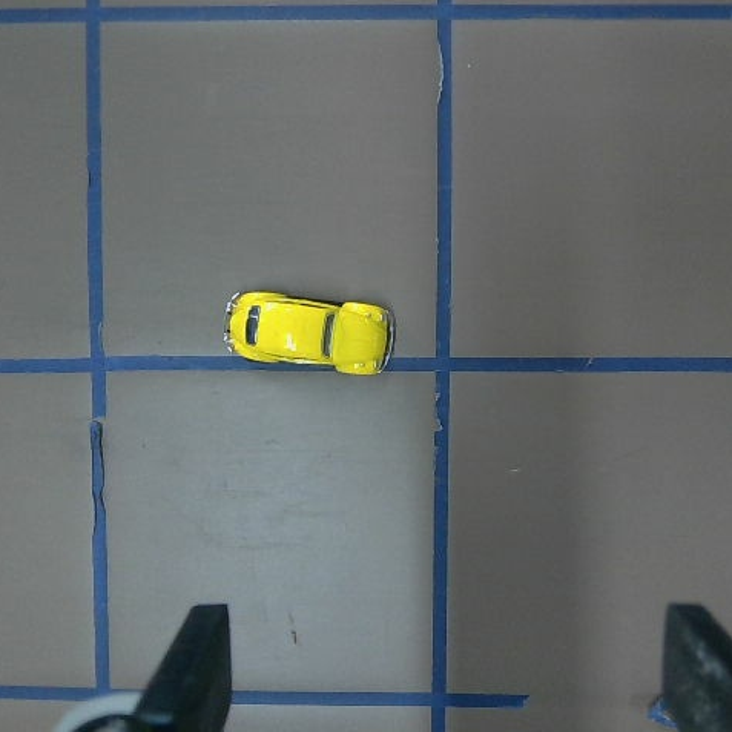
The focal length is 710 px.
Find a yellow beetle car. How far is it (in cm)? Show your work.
Pixel: (270, 326)
Edges: (224, 323), (392, 342)
Apparent size = sqrt((392 - 224)^2 + (342 - 323)^2) = 169 px
Physical size: about 11.3 cm
Distance from the camera = focal length * physical size / apparent size = 710 * 11.3 / 169 = 47.5 cm
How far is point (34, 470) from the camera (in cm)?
50.4
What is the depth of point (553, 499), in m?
0.498
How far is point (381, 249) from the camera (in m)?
0.493
